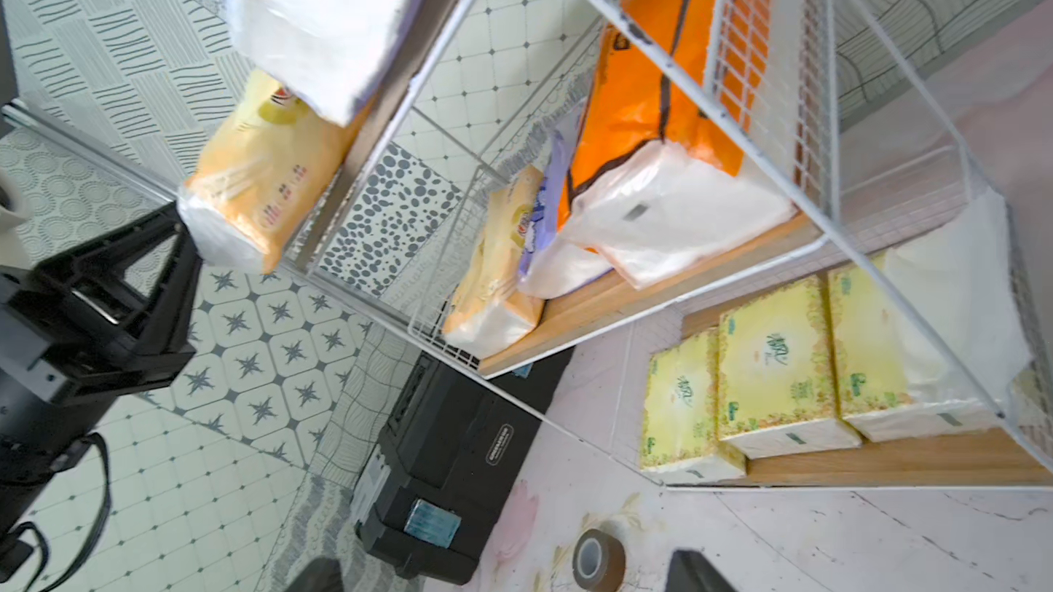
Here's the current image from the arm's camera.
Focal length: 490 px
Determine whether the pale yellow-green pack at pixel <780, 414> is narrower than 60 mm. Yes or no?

No.

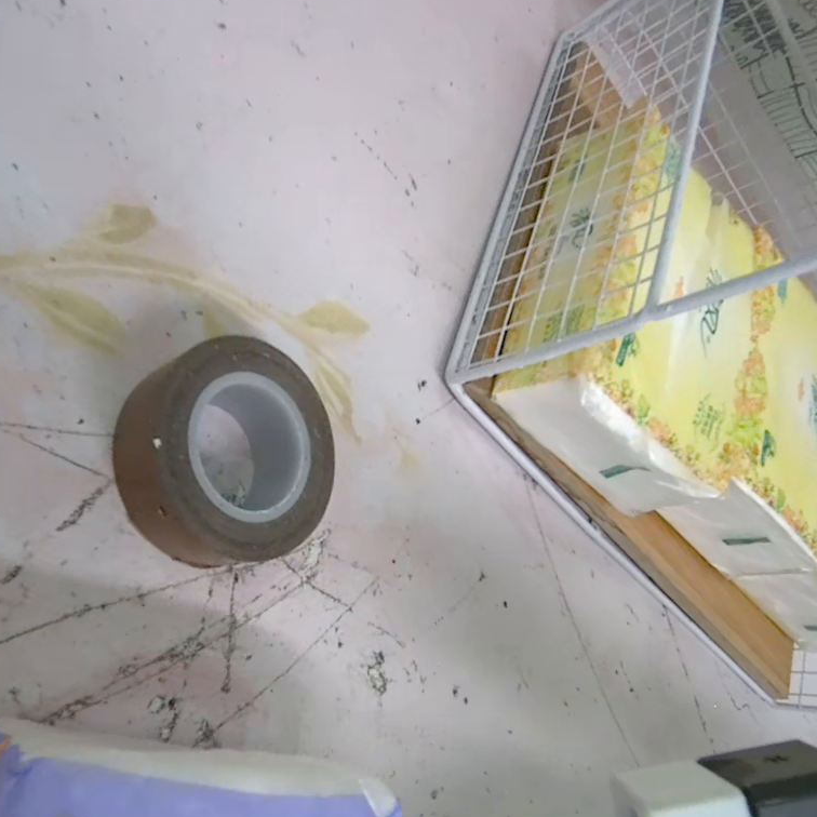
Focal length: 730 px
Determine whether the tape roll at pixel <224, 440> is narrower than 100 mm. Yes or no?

Yes.

